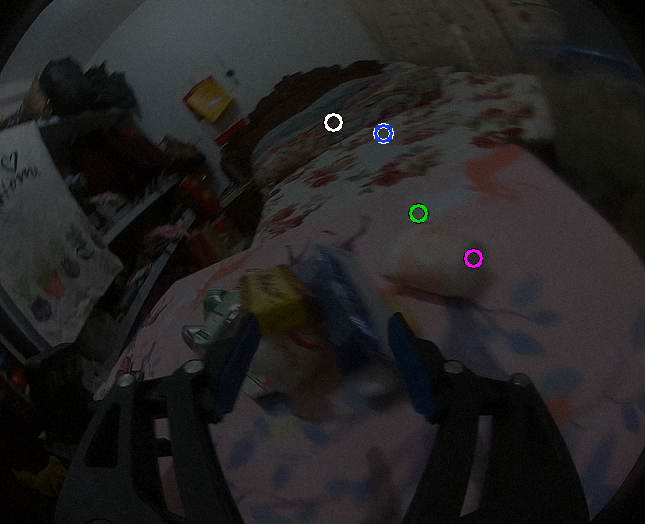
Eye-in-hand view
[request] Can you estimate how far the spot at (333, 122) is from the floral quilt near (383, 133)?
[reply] ~55.7 centimetres
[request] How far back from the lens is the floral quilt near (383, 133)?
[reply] About 102.7 centimetres from the camera.
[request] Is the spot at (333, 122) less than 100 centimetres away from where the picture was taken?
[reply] nope
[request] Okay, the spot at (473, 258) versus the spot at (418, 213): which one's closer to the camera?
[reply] The spot at (473, 258) is closest.
